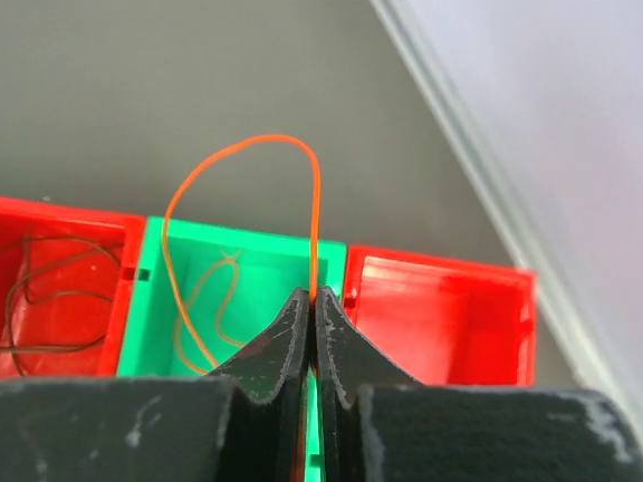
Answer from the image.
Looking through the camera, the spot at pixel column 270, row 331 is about 102 millimetres away.
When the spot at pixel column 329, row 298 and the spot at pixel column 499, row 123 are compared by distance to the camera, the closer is the spot at pixel column 329, row 298.
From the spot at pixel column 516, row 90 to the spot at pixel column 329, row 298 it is 285 millimetres.
